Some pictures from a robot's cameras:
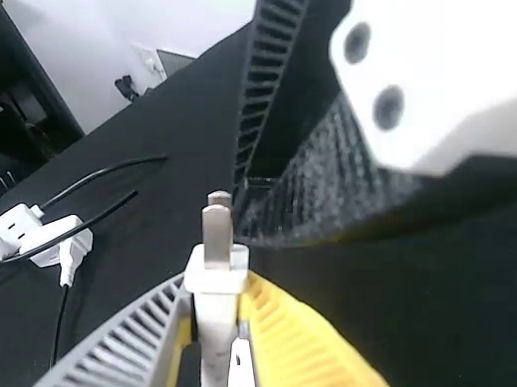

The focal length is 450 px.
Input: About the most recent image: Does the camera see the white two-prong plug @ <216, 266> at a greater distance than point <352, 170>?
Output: Yes.
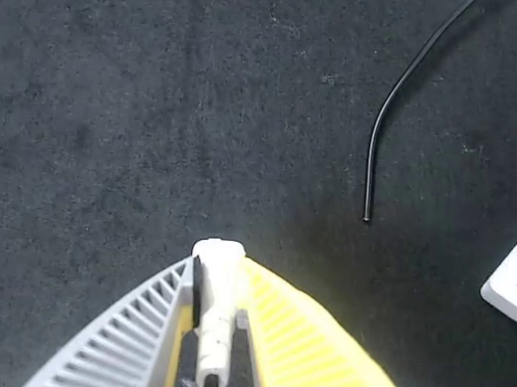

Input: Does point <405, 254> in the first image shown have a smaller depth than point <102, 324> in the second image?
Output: No.
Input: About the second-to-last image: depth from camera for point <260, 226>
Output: About 10.2cm.
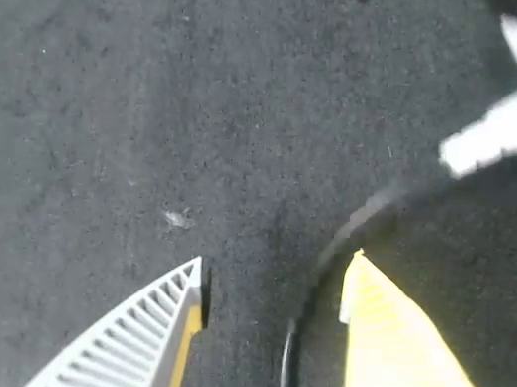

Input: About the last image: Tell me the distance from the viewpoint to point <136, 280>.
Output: About 15.6cm.
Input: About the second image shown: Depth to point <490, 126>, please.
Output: About 21.6cm.
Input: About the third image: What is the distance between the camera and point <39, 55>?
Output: About 17.0cm.
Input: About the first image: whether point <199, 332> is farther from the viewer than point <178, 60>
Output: No.
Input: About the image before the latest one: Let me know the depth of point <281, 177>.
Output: About 21.4cm.
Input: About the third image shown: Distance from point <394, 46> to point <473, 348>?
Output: About 10.2cm.
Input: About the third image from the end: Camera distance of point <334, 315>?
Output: About 27.2cm.
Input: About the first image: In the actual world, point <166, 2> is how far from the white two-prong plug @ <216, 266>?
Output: About 109.9cm.
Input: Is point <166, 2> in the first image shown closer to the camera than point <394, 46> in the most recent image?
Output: No.
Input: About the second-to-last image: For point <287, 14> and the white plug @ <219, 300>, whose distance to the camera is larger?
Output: Point <287, 14>.
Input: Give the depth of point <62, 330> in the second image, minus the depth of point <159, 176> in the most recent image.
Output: 3.9cm.
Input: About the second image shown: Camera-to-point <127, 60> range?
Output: About 23.3cm.
